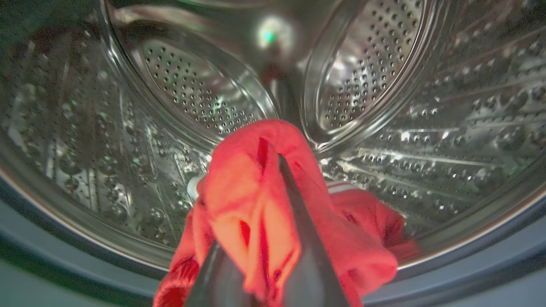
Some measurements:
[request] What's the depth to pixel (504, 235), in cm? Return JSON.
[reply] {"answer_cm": 14.1}
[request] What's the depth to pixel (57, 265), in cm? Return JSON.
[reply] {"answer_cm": 11.0}
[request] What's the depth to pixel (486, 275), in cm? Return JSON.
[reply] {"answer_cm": 13.9}
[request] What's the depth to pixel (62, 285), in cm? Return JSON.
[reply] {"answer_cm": 10.9}
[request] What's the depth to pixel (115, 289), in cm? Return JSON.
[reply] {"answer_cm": 13.7}
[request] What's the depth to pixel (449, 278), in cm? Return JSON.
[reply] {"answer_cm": 15.4}
